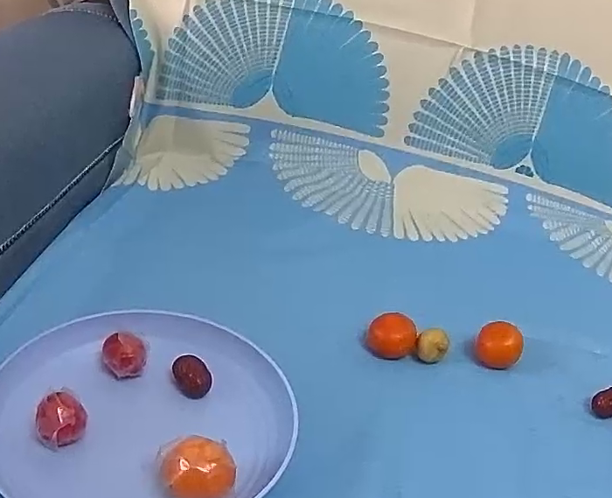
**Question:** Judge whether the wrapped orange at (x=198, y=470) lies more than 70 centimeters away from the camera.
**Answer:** No.

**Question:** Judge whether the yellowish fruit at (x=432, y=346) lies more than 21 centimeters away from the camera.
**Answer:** Yes.

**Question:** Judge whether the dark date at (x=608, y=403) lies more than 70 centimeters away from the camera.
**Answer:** No.

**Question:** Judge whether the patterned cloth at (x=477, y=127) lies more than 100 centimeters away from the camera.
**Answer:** No.

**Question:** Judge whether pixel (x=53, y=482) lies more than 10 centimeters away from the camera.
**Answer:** Yes.

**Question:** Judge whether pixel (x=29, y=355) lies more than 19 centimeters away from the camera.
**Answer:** Yes.

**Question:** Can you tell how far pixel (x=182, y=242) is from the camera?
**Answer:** 60.8 centimeters.

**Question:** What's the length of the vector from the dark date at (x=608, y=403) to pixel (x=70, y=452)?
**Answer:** 39.5 centimeters.

